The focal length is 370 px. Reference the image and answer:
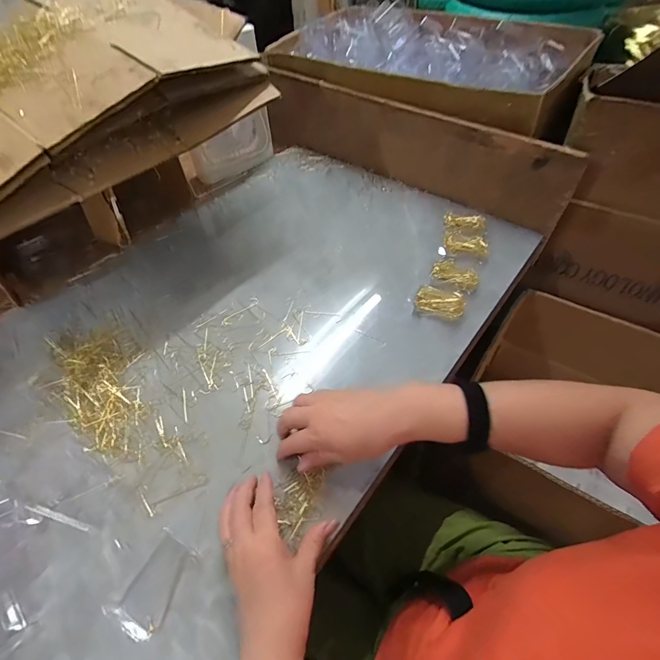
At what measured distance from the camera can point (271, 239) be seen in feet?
2.282

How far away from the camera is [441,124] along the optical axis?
2.169 ft

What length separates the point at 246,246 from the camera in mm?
682

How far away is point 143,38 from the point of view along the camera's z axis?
511mm

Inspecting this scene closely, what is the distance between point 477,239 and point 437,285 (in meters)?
0.137

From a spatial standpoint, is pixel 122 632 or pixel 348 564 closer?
pixel 122 632

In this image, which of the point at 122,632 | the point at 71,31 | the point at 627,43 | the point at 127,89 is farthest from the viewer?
the point at 627,43

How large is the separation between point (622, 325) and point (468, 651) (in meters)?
0.577

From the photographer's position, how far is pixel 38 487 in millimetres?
414

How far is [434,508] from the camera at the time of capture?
570mm

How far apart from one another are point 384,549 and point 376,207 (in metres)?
0.609

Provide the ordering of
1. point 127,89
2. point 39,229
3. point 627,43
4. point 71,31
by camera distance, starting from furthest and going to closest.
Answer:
point 627,43 > point 39,229 > point 71,31 > point 127,89

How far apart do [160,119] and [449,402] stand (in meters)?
0.539

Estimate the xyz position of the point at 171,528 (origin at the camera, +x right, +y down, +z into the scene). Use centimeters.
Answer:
(-16.6, 20.8, 38.7)

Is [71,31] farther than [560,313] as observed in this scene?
No

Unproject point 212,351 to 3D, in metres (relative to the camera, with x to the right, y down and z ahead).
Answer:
(-0.166, 0.031, 0.522)

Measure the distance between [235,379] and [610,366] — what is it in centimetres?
67.2

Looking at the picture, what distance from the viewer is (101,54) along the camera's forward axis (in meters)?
0.472

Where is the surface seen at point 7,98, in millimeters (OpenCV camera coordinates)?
(-394, -283, 451)

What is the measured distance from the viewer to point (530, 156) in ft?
2.007

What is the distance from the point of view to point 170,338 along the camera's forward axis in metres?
0.543

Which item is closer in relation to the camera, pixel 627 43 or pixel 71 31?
pixel 71 31

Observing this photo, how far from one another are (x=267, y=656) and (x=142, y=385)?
341 millimetres
